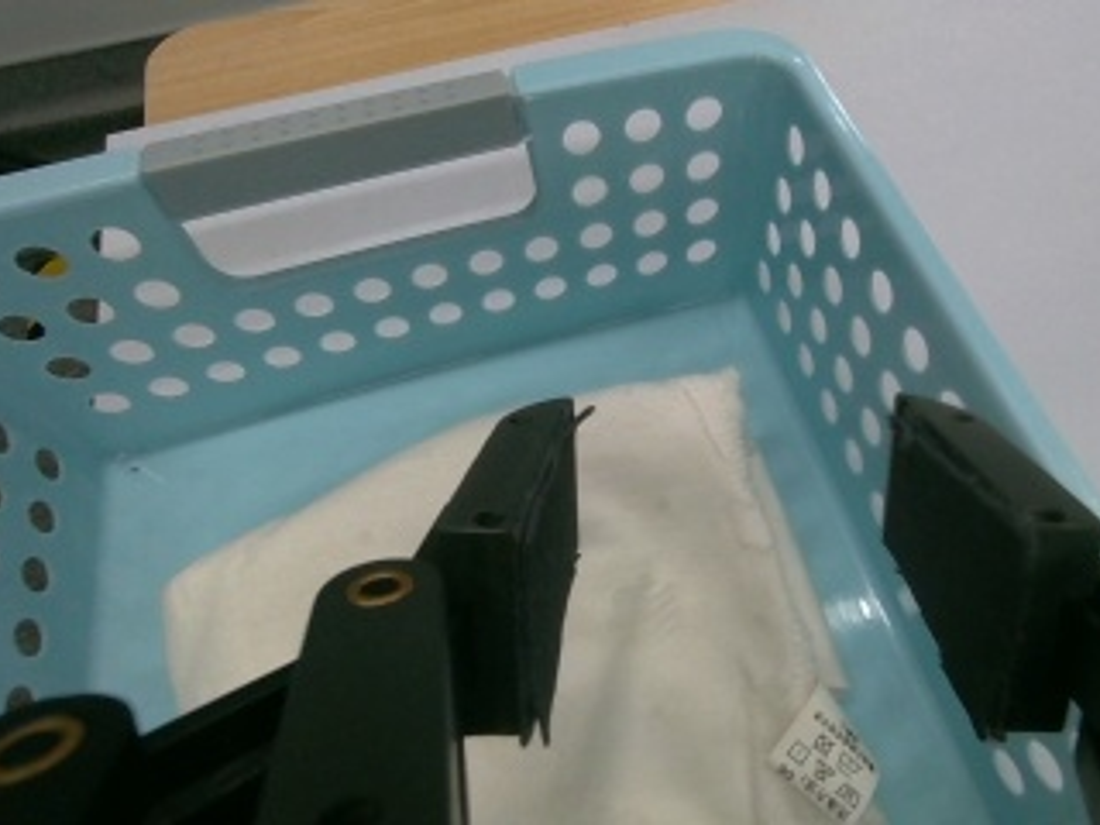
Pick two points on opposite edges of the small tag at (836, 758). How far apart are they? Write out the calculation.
Physical size ~ 2.0 cm
Edge pixels: (793, 723), (876, 790)
Size in pixels = sqrt((876 - 793)**2 + (790 - 723)**2) = 107 px
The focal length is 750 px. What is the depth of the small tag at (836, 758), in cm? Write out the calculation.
Distance from the camera = focal length * physical size / size in pixels = 750 * 2.0 / 107 = 14.0 cm
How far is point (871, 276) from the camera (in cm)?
15.6
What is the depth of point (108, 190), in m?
0.153
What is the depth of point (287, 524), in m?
0.150
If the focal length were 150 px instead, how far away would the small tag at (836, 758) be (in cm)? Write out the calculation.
Distance from the camera = focal length * physical size / size in pixels = 150 * 2.0 / 107 = 2.8 cm
